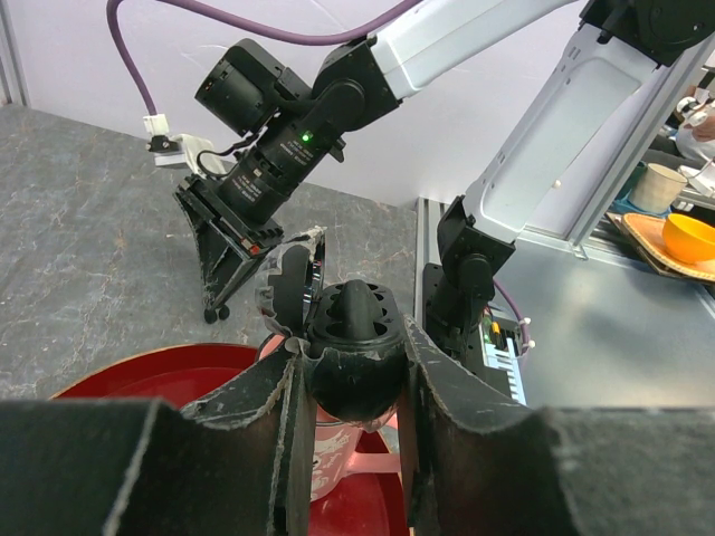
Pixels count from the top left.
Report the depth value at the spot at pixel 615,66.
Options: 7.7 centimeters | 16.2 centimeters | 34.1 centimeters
34.1 centimeters
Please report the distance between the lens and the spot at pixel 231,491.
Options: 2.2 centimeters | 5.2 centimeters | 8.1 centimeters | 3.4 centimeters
5.2 centimeters
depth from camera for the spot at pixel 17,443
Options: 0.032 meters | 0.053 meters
0.032 meters
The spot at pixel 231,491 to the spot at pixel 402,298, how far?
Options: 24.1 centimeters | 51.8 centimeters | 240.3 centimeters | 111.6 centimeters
51.8 centimeters
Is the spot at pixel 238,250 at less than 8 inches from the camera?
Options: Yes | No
No
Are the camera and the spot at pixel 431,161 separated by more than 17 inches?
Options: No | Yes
Yes
